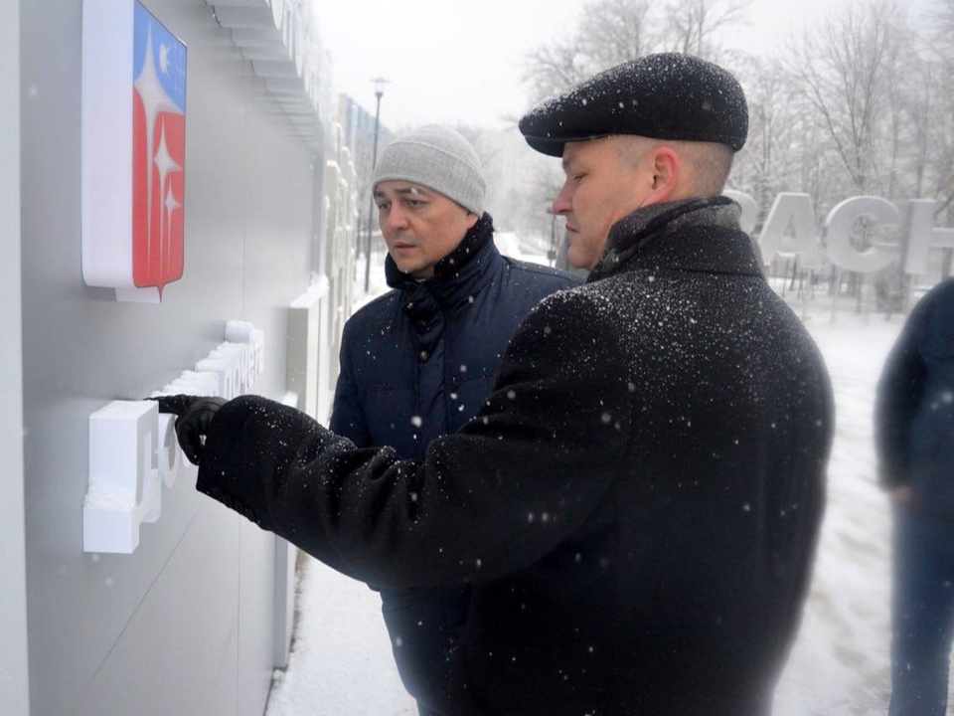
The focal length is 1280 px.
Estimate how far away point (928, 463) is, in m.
2.857
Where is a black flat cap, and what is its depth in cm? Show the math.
Pixel: (645, 104)
Endpoints: (520, 120), (744, 94)
Size in pixels = sqrt((744 - 520)^2 + (120 - 94)^2) = 226 px
True size: about 29.6 cm
Distance = focal length * true size / size in pixels = 1280 * 29.6 / 226 = 167.6 cm
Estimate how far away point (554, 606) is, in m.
1.626
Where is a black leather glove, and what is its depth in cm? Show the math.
Pixel: (191, 420)
Endpoints: (187, 395), (198, 463)
Size in pixels = sqrt((198 - 187)^2 + (463 - 395)^2) = 69 px
True size: about 9.1 cm
Distance = focal length * true size / size in pixels = 1280 * 9.1 / 69 = 168.8 cm
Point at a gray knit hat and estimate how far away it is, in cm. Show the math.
Pixel: (435, 165)
Endpoints: (386, 147), (486, 183)
Size in pixels = sqrt((486 - 386)^2 + (183 - 147)^2) = 106 px
True size: about 20.1 cm
Distance = focal length * true size / size in pixels = 1280 * 20.1 / 106 = 242.7 cm
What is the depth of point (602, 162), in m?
1.703
